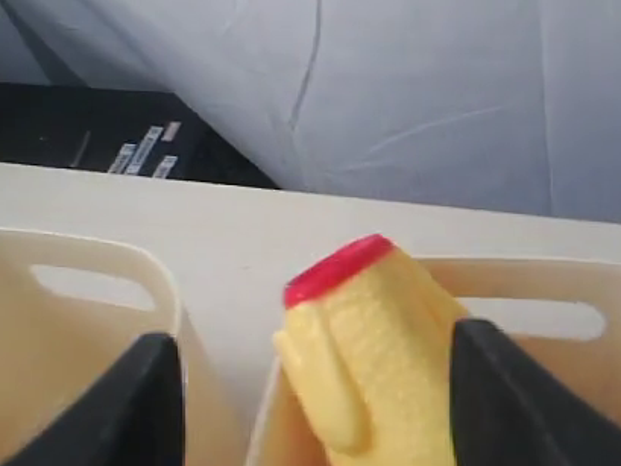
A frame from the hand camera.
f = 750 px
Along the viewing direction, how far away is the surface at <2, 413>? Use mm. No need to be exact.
443 mm.

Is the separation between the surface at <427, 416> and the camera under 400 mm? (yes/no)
Yes.

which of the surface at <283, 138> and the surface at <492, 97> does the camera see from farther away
The surface at <283, 138>.

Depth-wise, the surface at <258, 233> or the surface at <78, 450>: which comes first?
The surface at <78, 450>.

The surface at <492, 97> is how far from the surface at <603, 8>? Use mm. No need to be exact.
121 mm.

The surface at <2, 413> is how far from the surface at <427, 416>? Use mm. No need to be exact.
284 mm.

